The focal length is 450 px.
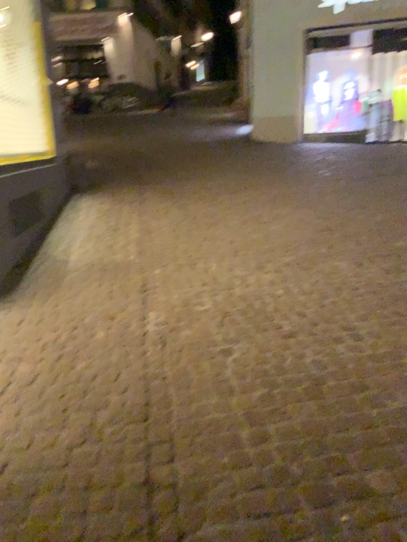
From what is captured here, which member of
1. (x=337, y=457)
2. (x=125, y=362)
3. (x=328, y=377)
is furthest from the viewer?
(x=125, y=362)

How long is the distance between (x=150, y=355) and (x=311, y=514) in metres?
1.15

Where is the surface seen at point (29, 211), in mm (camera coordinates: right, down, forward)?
(-1436, -443, 3727)

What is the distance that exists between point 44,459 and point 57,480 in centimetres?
12

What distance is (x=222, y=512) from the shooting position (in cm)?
148

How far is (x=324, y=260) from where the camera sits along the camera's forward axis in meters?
3.55

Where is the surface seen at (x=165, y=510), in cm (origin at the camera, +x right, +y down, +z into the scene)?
(-12, 82, 150)

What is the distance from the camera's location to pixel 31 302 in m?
2.91

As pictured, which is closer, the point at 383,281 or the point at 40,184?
the point at 383,281

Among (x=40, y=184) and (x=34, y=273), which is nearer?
(x=34, y=273)

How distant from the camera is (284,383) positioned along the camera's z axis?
6.95 ft

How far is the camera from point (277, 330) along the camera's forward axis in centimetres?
258

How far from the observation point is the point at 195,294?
305cm

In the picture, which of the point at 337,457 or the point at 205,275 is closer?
the point at 337,457

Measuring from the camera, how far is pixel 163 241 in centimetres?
402

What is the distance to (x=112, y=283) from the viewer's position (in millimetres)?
3209

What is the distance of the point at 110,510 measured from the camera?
4.91 ft

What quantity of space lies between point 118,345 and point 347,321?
4.39ft

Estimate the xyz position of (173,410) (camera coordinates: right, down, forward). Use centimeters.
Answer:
(-13, 64, 198)

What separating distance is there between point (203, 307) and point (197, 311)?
0.07 m

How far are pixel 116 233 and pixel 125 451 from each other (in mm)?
2735

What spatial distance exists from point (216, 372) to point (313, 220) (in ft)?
8.86

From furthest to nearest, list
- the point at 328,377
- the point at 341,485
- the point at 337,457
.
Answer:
1. the point at 328,377
2. the point at 337,457
3. the point at 341,485
